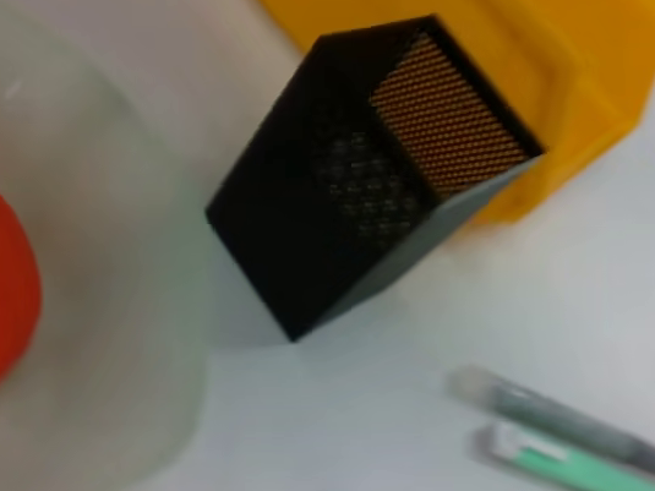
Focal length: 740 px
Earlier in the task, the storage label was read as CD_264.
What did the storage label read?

The storage label read CD_264.

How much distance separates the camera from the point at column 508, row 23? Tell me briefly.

Its depth is about 338 mm.

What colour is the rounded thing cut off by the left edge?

Red

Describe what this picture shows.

A black box-shaped holder with a mesh pattern lies on a pale surface, with a yellow-orange object behind it, a pale rounded item and something red to the left, and two slim pen-like objects at the lower right.

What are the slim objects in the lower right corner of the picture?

Two pens or similar sticks

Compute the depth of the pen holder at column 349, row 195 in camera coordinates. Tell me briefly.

269 mm, roughly.

